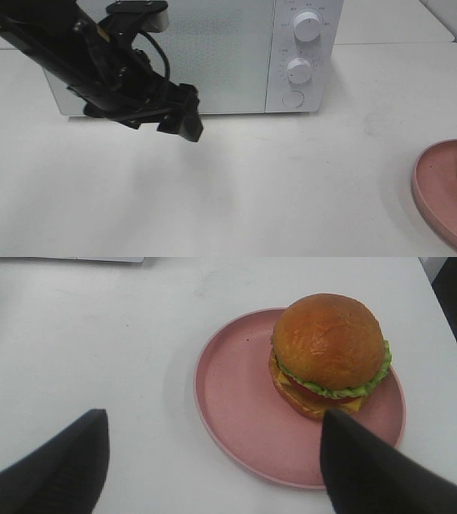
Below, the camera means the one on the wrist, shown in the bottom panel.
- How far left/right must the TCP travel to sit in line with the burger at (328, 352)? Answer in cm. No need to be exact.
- right 10 centimeters
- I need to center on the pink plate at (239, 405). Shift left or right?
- right
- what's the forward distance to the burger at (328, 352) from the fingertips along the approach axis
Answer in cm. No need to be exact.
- 19 centimeters
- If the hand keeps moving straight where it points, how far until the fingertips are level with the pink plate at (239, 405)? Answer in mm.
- 236 millimeters
